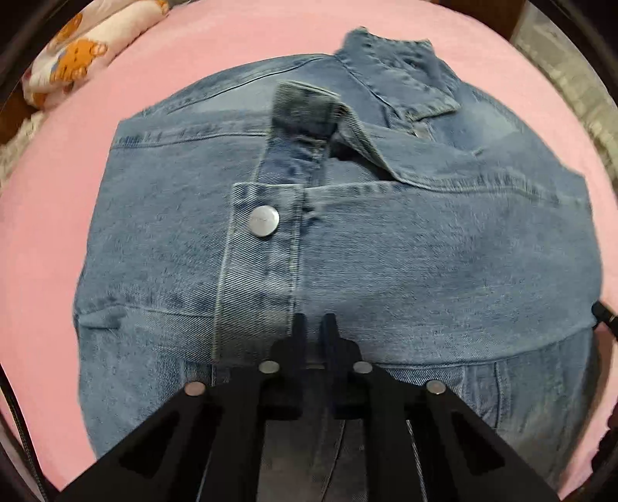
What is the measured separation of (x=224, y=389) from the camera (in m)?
0.066

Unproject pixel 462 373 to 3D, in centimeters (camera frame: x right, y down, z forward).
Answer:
(9.0, 6.6, 10.6)

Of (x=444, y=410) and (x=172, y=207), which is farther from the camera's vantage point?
(x=172, y=207)

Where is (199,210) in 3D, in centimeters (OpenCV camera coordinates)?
(-6.7, -3.1, 13.5)

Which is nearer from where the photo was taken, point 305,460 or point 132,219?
point 305,460

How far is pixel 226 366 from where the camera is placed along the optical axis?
10.8 centimetres

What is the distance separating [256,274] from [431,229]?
4.04 inches

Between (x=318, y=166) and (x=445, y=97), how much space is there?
16.9 cm

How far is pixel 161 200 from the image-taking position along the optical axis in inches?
5.43

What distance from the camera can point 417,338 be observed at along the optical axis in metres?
0.114

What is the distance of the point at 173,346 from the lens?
11.1 cm

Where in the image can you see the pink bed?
(58,193)

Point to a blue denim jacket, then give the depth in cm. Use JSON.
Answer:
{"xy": [425, 251], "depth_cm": 12.4}

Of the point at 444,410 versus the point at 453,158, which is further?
the point at 453,158

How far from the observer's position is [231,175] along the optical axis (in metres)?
0.144

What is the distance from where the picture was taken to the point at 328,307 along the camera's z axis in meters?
0.118

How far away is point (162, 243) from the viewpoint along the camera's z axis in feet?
0.421

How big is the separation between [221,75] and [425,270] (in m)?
0.286

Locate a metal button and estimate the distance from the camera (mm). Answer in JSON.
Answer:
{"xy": [264, 221], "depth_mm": 129}
